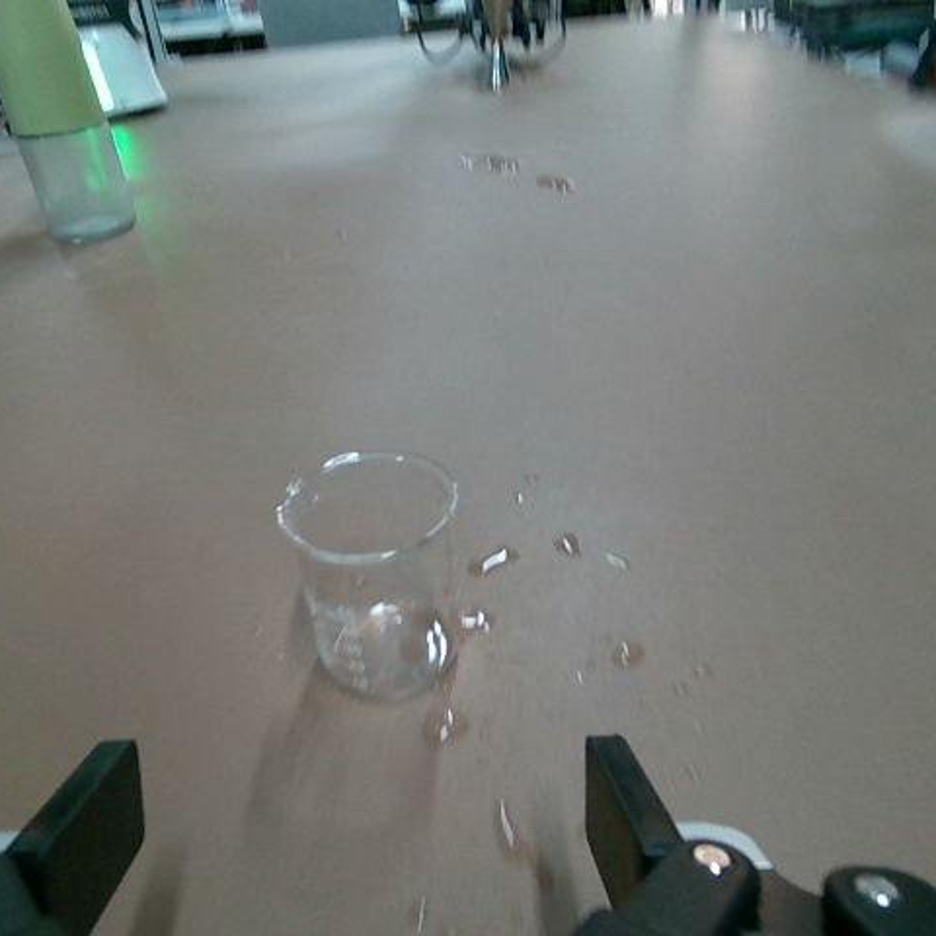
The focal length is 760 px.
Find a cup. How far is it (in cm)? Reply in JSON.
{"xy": [400, 527], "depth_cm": 29.7}
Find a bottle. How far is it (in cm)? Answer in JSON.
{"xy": [32, 43], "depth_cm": 53.9}
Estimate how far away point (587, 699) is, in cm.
22.6
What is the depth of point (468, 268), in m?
0.505
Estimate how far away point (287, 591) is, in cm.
27.2
